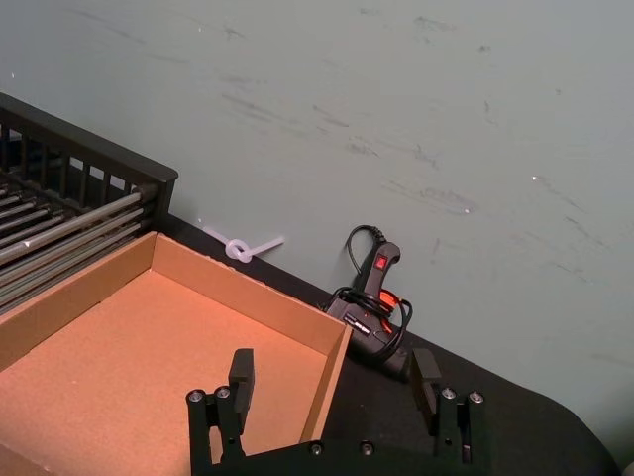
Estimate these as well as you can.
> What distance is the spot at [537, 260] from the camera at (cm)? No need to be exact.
36 cm.
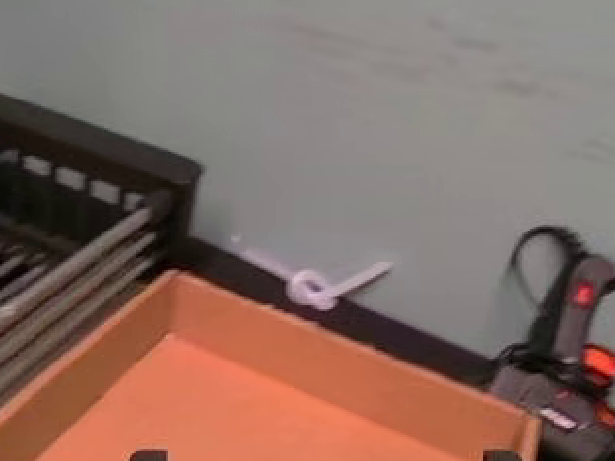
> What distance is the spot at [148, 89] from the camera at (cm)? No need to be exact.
51 cm.
